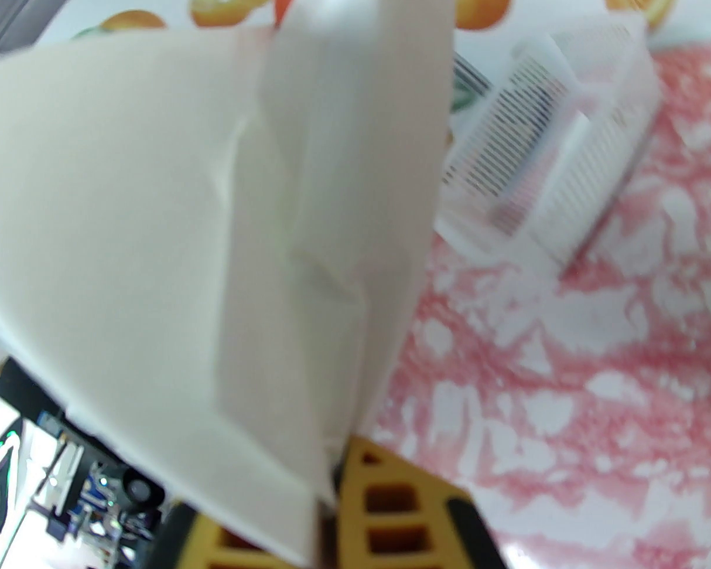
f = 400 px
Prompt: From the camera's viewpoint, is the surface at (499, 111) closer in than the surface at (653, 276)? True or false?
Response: false

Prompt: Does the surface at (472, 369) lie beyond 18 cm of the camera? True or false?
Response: true

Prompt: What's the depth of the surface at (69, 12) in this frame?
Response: 47.7 cm

